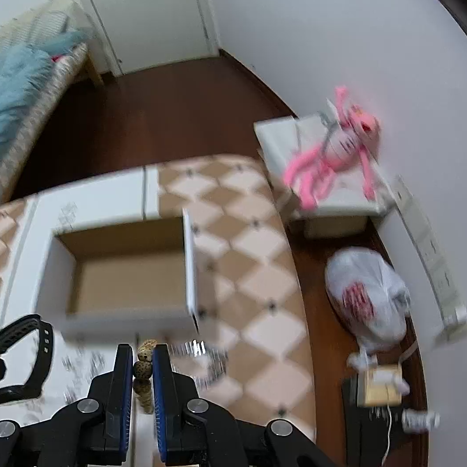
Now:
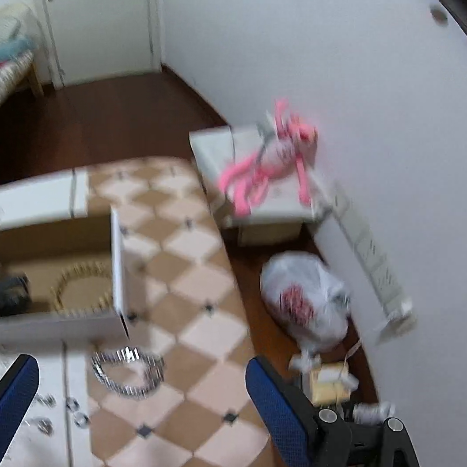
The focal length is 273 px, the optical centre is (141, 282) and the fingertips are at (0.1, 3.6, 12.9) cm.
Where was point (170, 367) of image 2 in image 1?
[232, 362]
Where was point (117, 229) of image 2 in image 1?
[189, 231]
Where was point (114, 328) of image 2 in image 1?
[184, 323]
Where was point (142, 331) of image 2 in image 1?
[210, 326]
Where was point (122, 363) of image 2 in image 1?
[189, 356]
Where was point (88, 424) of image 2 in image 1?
[153, 410]
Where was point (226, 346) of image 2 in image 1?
[285, 344]
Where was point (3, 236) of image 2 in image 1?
[79, 236]
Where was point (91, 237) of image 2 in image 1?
[163, 237]
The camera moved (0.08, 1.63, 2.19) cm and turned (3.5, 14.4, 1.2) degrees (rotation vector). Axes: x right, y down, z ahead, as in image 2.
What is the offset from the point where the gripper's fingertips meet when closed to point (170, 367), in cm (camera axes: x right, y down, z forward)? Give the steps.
In image 1: (232, 362)
Lens distortion: small
With the camera's turn undone = (232, 362) rotated by (-3.5, -14.4, -1.2) degrees = (163, 375)
Disparity in y = 375 − 367 = 8 px, too small to triangulate
Depth ≈ 26.4 cm
Right of the camera ≈ 2.9 cm
Down from the camera ≈ 8.5 cm
From the fingertips = (right, down, depth) − fingertips = (2.9, 8.5, 26.4) − (0.1, 3.6, 12.9) = (2.8, 4.9, 13.5) cm
Between the fingers? no
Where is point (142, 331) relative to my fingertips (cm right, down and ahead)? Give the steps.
In image 1: (210, 326)
Lens distortion: too large to triangulate
Depth ≈ 28.5 cm
Right of the camera = (x − centre x) × depth ÷ focal length = (142 − 141) × 28.5 ÷ 273 = 0.1 cm
Down from the camera = (y − centre y) × depth ÷ focal length = (331 − 282) × 28.5 ÷ 273 = 5.1 cm
From the fingertips = (right, down, depth) − fingertips = (0.1, 5.1, 28.5) − (0.1, 3.6, 12.9) = (0.0, 1.5, 15.6) cm
Between the fingers? no
